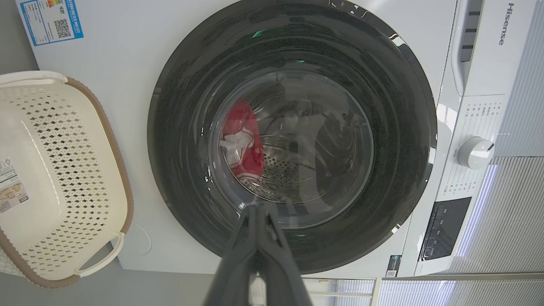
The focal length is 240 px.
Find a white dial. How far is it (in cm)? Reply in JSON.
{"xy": [477, 150], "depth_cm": 35.5}
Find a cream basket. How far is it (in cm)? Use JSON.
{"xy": [42, 197], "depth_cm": 40.4}
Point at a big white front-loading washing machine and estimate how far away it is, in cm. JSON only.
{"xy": [280, 101], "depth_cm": 44.6}
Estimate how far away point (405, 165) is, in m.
0.346
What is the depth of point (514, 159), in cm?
107.7
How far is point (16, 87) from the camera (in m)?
0.274
